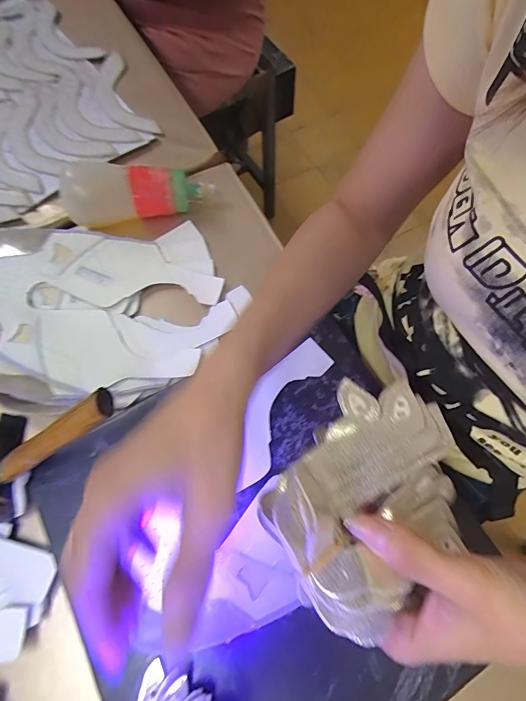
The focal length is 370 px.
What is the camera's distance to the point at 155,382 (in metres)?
0.352

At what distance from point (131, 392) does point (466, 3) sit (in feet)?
1.148

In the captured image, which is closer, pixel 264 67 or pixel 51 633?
pixel 51 633

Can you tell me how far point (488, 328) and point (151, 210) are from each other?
1.169 ft

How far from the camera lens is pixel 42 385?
1.097 ft

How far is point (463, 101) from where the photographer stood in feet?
0.694

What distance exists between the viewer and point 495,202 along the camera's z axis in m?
0.187

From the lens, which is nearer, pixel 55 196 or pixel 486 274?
pixel 486 274

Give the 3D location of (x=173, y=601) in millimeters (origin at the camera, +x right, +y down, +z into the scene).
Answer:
(-40, 113, 168)

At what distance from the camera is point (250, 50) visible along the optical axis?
2.483ft

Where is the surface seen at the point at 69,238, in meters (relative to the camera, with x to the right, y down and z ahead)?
(-0.206, -0.120, 0.399)

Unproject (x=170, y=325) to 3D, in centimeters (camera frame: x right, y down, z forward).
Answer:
(-9.5, -2.6, 38.4)

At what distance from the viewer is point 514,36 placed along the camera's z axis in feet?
0.552

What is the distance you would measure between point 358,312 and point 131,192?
0.274 metres

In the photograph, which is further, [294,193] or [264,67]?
[294,193]

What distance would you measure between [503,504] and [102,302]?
18.26 inches

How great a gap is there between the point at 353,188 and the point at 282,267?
3.78 inches

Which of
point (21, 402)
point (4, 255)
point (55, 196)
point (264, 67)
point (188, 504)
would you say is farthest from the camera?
point (264, 67)

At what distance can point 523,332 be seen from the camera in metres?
0.188

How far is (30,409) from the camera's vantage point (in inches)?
13.38

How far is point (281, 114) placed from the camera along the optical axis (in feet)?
3.172

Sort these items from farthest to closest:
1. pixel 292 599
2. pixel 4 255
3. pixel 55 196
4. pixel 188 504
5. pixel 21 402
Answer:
pixel 55 196
pixel 4 255
pixel 21 402
pixel 292 599
pixel 188 504

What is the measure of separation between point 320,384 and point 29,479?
0.854 feet
